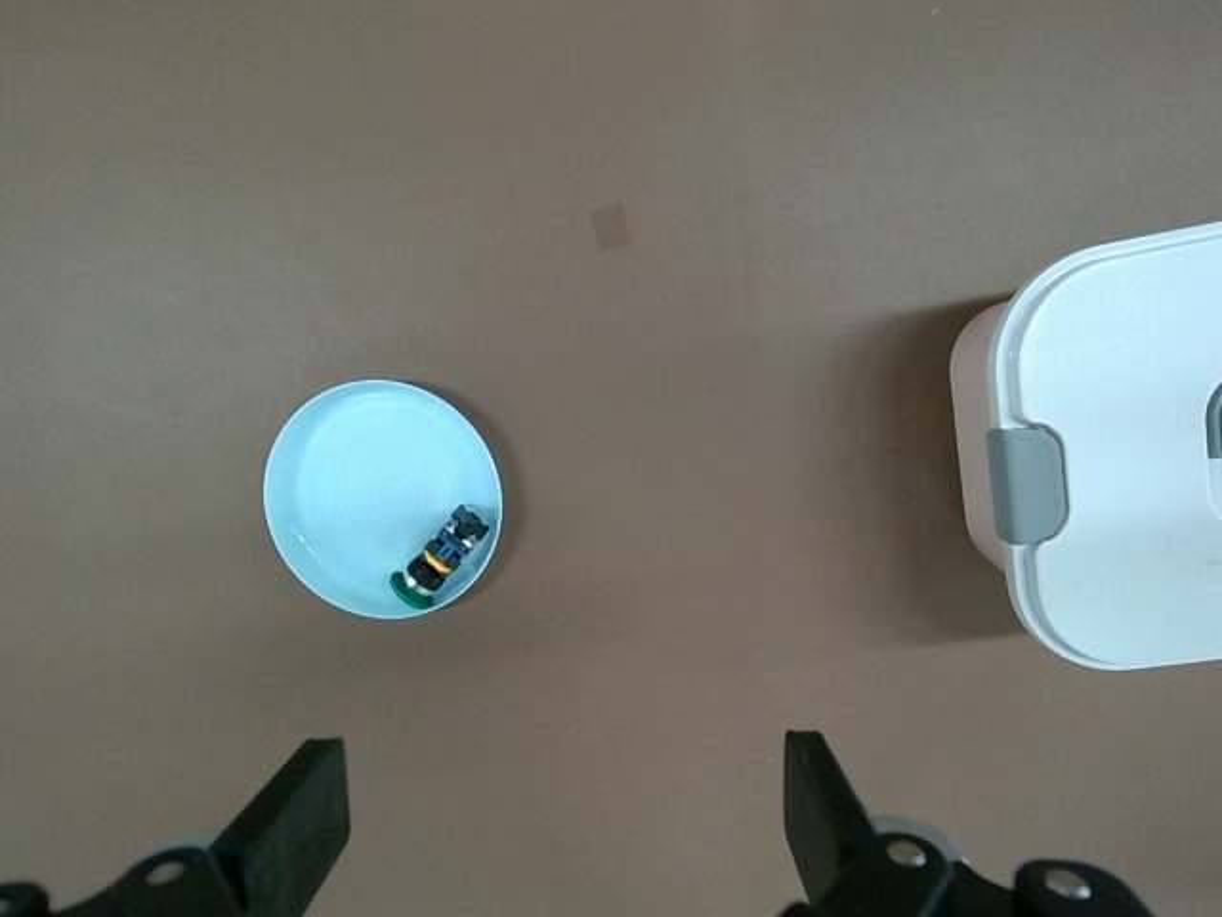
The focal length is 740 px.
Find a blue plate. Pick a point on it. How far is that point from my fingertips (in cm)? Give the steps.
Where the fingertips would meet: pixel (570, 746), depth: about 16.4 cm
Blue plate: pixel (365, 480), depth: about 57.7 cm
Forward = object depth - fingertip depth = 57.7 - 16.4 = 41.3 cm
Right of the fingertips: about -18.6 cm
Down from the fingertips: about -5.2 cm
Total distance = sqrt(forward^2 + right^2 + down^2) = sqrt(41.3^2 + (-18.6)^2 + (-5.2)^2) = 45.6 cm
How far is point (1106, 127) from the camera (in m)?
0.510
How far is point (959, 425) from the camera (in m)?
0.530
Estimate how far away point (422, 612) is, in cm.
56.4
